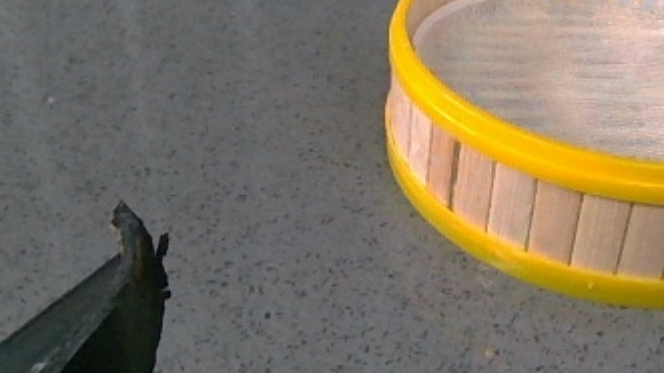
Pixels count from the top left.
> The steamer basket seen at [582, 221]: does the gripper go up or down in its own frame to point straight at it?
Down.
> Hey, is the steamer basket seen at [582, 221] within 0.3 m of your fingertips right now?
Yes.
